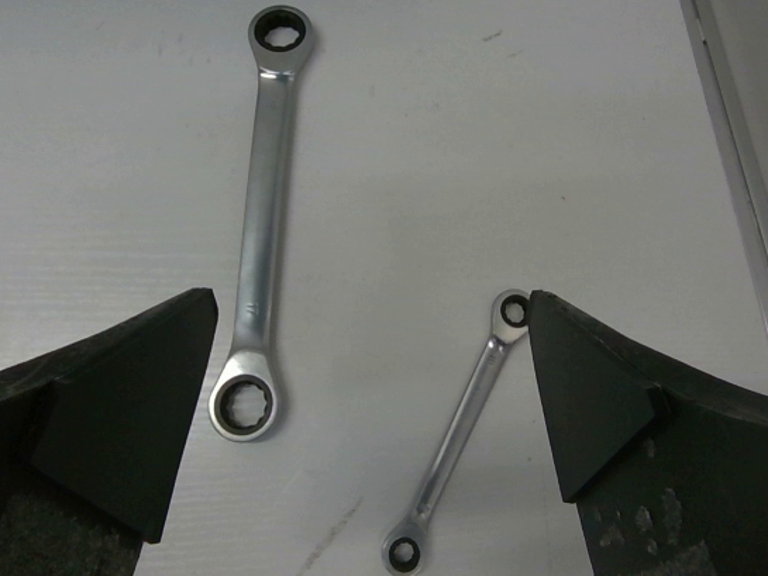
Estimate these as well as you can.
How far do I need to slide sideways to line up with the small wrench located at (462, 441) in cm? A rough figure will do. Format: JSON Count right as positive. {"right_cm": 4}
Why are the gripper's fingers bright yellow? The gripper's fingers aren't yellow; they are dark, nearly black.
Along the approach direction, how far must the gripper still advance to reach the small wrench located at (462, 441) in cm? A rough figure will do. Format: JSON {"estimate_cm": 1}
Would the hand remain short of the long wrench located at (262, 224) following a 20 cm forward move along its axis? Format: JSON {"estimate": false}
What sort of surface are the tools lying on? A flat, whitish surface with some marks
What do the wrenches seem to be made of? They seem to be made of shiny, silvery metal.
